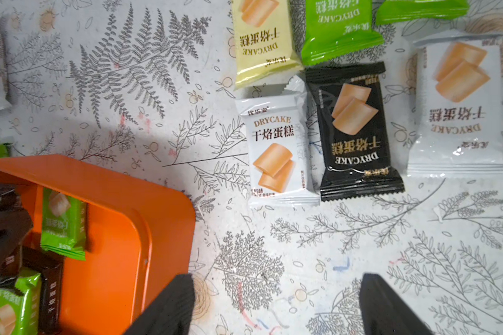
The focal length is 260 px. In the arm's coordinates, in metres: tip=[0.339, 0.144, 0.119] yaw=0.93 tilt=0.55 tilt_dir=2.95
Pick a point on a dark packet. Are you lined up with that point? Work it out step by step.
Dark packet: at (48, 290)
Going straight down, the gripper lands at: (314, 216)
Error right in the picture ≈ -0.249 m
Error up in the picture ≈ -0.078 m
Picture right, in the arm's axes = (cos(yaw), sin(yaw)) = (cos(0.93), sin(0.93)) = (0.598, 0.802)
Picture up, in the arm's axes = (-sin(yaw), cos(yaw)) = (-0.802, 0.598)
Move = error right · picture right + error up · picture up = -0.249 · (0.598, 0.802) + (-0.078) · (-0.802, 0.598) = (-0.086, -0.246) m
Goal = tip + move = (0.339, 0.144) + (-0.086, -0.246) = (0.253, -0.102) m
Length of the move = √((-0.086)² + (-0.246)²) = 0.261 m
Lined up (within 0.02 m)? 0.261 ≥ 0.02, so no
